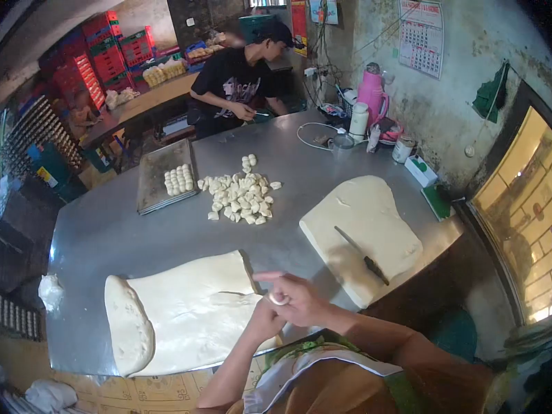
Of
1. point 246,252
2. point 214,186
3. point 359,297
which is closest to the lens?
point 359,297

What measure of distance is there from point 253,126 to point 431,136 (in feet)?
3.49

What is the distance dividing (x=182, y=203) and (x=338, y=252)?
0.70 meters

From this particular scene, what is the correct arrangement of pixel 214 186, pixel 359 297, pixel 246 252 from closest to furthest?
pixel 359 297
pixel 246 252
pixel 214 186

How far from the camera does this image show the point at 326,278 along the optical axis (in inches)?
27.80

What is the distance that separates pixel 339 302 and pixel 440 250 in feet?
1.71

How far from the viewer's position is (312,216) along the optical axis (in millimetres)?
836

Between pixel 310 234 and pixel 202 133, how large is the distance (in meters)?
0.93

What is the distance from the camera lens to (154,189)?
0.94 metres

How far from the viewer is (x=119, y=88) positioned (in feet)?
6.39

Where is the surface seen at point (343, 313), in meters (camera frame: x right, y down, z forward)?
(0.129, 0.201, 0.352)

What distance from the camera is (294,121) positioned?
1.28 metres

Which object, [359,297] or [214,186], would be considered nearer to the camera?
[359,297]

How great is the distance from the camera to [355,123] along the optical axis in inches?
40.61

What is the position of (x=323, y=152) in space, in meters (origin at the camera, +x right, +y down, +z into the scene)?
(0.233, -0.269, 1.006)

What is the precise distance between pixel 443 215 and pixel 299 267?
775 mm

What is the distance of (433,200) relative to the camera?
87.0cm

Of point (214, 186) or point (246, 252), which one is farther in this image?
point (214, 186)

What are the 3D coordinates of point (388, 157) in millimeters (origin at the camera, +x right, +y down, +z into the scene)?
(626, -276, 1031)

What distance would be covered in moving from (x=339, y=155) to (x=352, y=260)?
52.0 cm

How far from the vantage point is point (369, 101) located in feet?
3.22

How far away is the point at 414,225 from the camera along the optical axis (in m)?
0.77

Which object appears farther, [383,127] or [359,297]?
[383,127]
